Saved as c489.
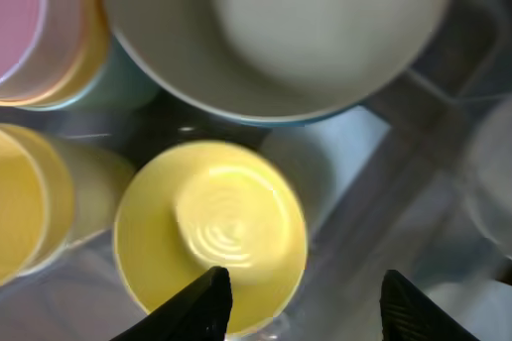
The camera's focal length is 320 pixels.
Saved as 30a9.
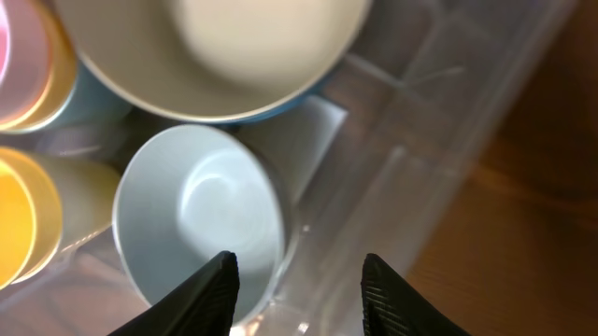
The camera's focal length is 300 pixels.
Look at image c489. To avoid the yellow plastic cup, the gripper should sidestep right.
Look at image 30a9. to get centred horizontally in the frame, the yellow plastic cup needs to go right.
